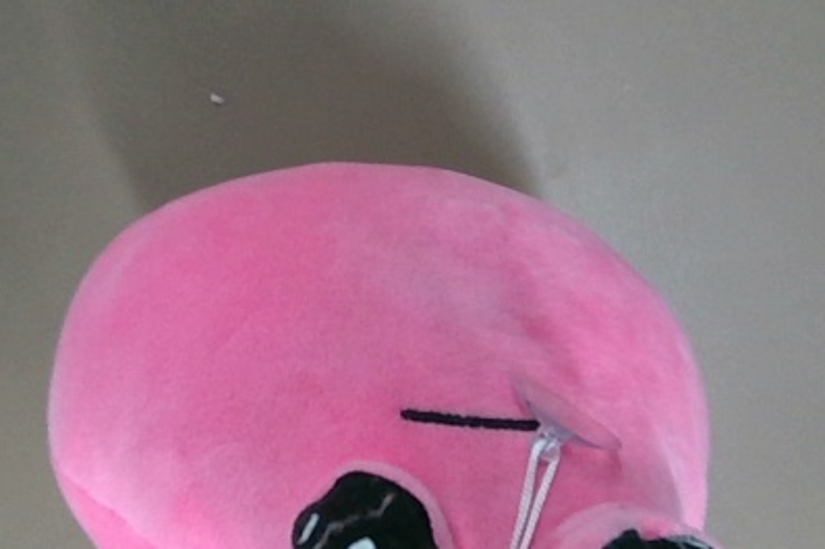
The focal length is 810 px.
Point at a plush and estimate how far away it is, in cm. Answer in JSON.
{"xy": [374, 409], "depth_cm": 18.4}
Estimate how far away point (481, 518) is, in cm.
16.4
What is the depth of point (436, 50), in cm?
40.5
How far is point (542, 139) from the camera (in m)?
0.415
